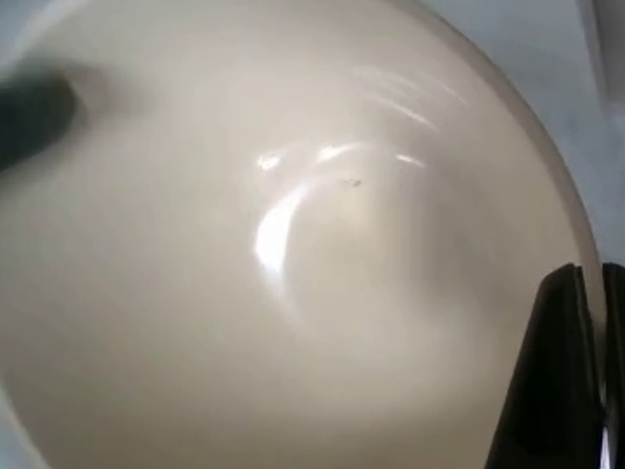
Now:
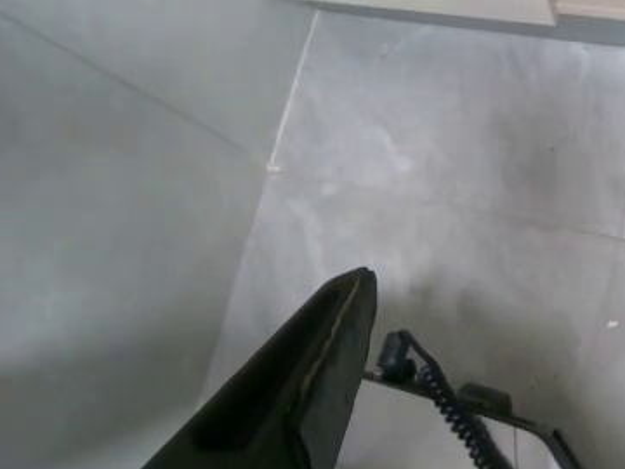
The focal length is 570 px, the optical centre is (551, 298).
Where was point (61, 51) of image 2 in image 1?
out of view
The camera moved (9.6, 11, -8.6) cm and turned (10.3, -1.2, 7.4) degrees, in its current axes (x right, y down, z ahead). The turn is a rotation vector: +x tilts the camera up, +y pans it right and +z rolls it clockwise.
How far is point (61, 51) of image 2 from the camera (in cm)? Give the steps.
In image 1: out of view, so can't triangulate
Estimated depth ≈ 59.8 cm
